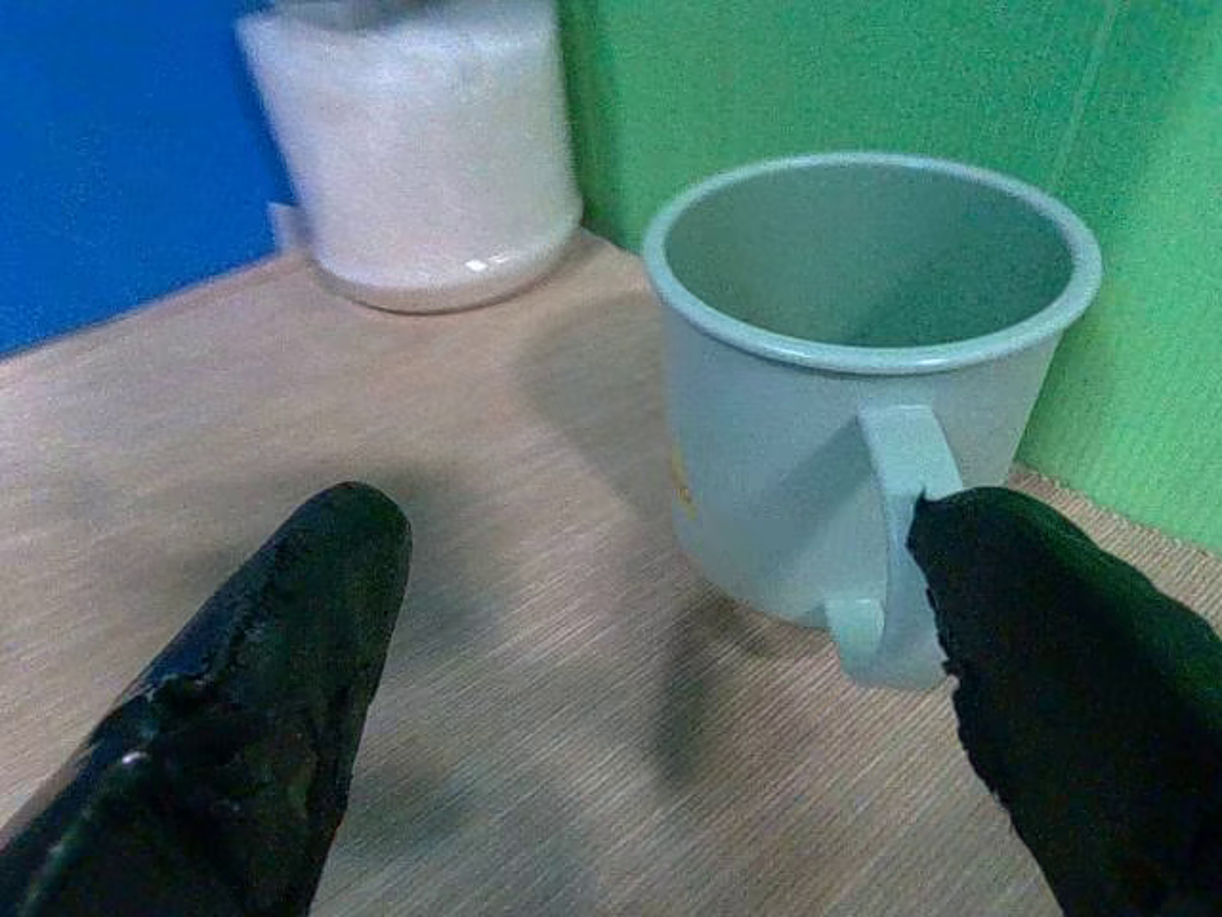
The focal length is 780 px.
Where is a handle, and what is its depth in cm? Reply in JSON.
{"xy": [892, 430], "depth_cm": 12.7}
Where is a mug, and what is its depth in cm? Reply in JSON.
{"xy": [825, 362], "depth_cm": 12.8}
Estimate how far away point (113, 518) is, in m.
0.231
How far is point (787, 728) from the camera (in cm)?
16.6
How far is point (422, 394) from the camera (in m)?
0.270
